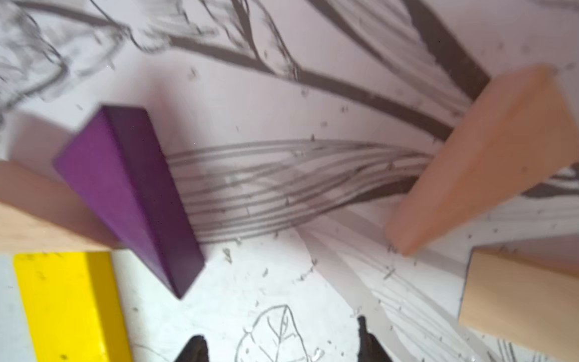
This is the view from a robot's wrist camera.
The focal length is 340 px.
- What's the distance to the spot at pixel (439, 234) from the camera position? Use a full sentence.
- The camera is separated from the spot at pixel (439, 234) by 10.3 cm.
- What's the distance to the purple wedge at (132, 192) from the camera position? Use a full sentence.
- The camera is separated from the purple wedge at (132, 192) by 10.5 cm.
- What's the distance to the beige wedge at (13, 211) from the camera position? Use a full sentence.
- The camera is separated from the beige wedge at (13, 211) by 10.8 cm.
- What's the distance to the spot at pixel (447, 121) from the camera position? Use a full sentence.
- The camera is separated from the spot at pixel (447, 121) by 12.6 cm.
